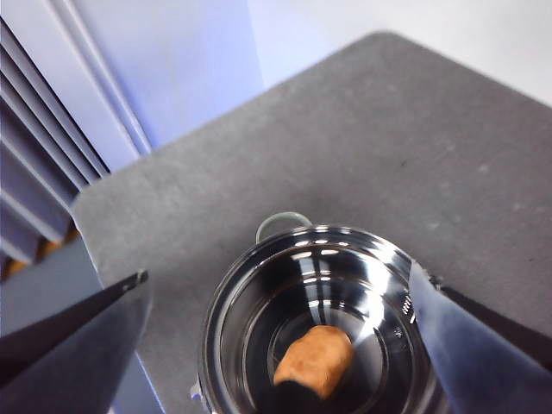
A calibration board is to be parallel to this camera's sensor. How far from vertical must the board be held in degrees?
52
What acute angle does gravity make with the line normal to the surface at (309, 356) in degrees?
7
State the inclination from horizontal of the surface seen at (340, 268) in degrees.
75
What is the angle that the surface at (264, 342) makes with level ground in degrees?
46
